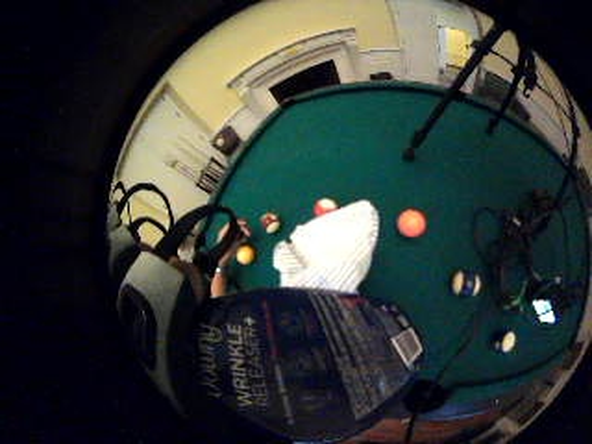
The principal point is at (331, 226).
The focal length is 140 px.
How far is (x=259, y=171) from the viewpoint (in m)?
0.62

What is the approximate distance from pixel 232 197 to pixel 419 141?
0.84 metres

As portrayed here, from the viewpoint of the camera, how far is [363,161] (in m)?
0.41

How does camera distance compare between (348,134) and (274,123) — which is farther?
(274,123)

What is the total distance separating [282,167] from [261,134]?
0.55m

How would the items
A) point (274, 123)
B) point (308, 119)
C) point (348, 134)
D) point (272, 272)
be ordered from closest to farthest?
point (272, 272) → point (348, 134) → point (308, 119) → point (274, 123)

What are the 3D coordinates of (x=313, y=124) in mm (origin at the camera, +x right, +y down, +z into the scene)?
(-91, -521, 606)

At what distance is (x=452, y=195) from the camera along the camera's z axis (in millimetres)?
282

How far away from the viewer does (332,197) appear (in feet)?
1.33

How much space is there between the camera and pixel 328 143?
50.3 centimetres

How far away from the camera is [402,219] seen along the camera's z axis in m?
0.27

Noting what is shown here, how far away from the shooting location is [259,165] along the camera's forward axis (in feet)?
2.09

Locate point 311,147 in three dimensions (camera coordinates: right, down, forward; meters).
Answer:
(-0.083, -0.336, 0.532)

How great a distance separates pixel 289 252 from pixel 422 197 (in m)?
0.36

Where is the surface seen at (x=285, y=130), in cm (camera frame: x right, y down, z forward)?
(-26.9, -57.1, 69.4)

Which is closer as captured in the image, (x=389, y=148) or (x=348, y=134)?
(x=389, y=148)

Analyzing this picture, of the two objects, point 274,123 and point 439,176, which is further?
point 274,123

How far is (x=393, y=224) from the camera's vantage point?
0.32m

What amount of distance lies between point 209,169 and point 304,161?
7.236 feet

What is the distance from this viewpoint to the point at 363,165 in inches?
15.94

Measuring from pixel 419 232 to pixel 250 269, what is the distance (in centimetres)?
50.6

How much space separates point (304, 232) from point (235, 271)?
36.3 cm

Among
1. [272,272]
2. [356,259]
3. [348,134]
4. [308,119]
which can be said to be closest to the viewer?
[356,259]
